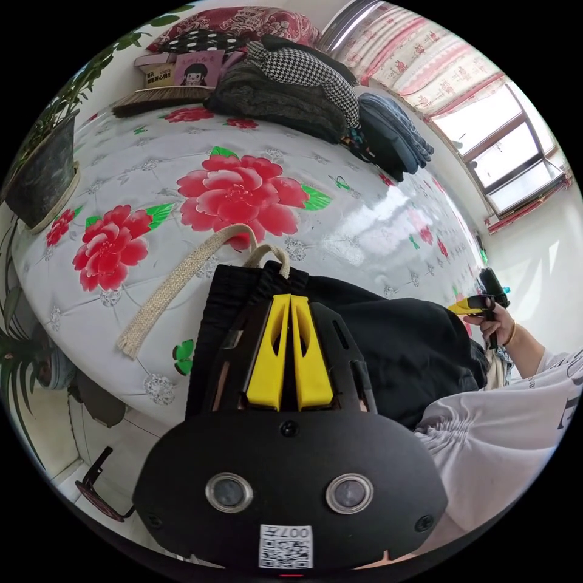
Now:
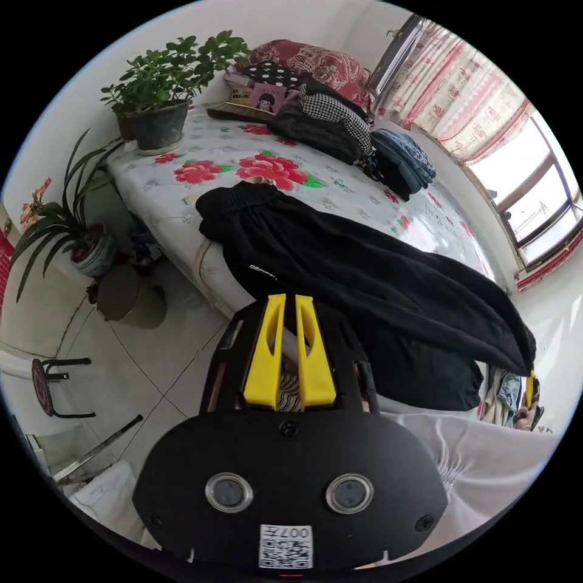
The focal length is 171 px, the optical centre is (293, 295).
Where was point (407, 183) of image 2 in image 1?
[404, 162]
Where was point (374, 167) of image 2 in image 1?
[360, 143]
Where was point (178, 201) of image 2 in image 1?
[113, 351]
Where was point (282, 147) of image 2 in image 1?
[240, 135]
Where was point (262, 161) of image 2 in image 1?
[219, 172]
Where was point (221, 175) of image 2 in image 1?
[154, 238]
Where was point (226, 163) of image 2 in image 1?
[156, 198]
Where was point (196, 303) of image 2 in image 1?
hidden
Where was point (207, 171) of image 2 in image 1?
[127, 235]
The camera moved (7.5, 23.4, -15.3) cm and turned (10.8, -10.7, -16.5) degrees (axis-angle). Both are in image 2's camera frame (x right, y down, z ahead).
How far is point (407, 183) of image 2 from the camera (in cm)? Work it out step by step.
Same point in image 1: (404, 162)
Lens distortion: too large to triangulate
Depth by eye ≈ 53.9 cm
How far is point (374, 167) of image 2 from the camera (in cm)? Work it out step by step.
Same point in image 1: (360, 143)
Lens distortion: too large to triangulate
Depth by eye ≈ 59.5 cm
